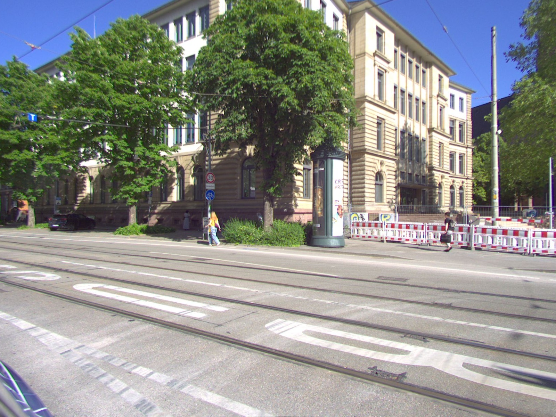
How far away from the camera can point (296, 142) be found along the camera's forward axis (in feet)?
53.1

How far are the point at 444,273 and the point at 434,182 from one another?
3462 cm

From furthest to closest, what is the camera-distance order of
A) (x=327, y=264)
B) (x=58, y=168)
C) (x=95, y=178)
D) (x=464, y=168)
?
1. (x=464, y=168)
2. (x=95, y=178)
3. (x=58, y=168)
4. (x=327, y=264)

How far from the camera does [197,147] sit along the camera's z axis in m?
29.0

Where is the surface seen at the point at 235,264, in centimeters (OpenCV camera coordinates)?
(-124, 162, 1028)

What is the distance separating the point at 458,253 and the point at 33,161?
112 ft

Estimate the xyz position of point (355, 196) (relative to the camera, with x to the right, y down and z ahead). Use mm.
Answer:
(6842, -1035, 30224)

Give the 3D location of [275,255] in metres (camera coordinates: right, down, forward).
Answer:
(-0.07, 1.77, 13.44)

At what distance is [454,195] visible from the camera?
48.2 m

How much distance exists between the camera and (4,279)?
805 cm

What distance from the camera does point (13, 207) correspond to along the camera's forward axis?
51584 millimetres

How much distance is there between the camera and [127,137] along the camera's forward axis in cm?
2290

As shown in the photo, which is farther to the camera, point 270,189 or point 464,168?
point 464,168

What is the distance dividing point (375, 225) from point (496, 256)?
6.66 metres

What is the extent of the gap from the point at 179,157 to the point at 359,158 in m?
15.6

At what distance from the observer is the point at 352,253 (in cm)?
1394

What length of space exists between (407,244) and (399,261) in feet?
22.2

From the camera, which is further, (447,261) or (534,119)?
(534,119)

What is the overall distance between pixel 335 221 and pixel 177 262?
7.60m

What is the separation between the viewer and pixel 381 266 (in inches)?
408

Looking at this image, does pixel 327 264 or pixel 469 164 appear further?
pixel 469 164

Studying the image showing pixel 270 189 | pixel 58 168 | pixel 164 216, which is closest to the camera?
pixel 270 189

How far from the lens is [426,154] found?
40327 mm
